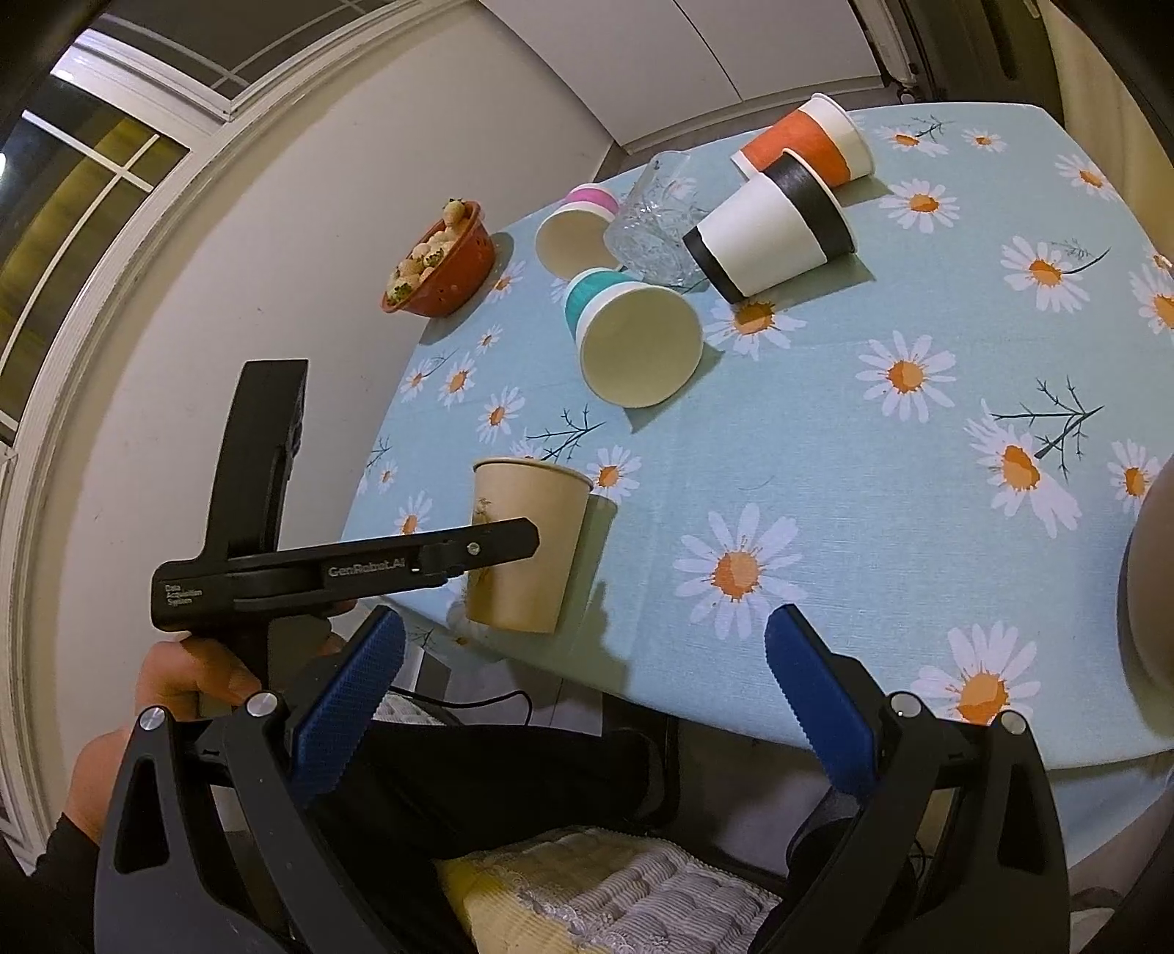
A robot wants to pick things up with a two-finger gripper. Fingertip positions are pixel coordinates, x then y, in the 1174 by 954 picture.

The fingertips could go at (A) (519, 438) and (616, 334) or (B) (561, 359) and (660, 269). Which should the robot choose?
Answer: B

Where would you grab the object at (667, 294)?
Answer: [[569, 371], [670, 274]]

